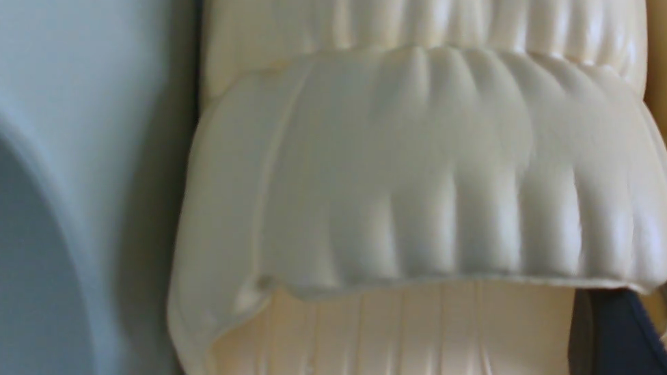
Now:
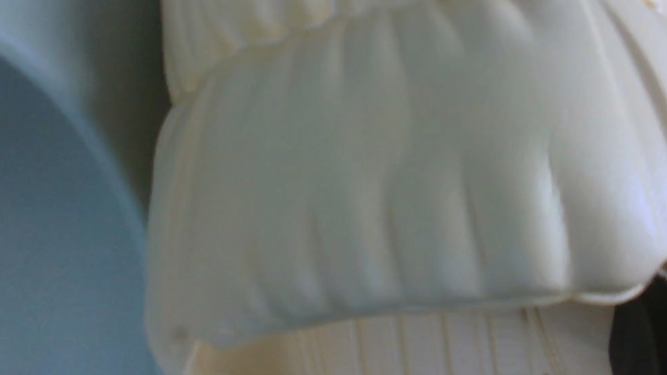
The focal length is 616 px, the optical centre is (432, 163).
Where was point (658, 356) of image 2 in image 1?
on the gripper
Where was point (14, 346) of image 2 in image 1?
out of view
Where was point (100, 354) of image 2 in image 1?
out of view
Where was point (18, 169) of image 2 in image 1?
out of view
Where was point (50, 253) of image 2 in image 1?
out of view
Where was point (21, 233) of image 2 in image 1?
out of view
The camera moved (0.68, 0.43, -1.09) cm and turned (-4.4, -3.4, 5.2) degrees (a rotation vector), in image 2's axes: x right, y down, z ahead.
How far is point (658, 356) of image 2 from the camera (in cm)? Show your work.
Match in image 1: it moves with the camera, so can't triangulate
Depth by eye ≈ 8.8 cm
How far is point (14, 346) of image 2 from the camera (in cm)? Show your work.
Match in image 1: out of view, so can't triangulate
Depth by eye ≈ 14.5 cm
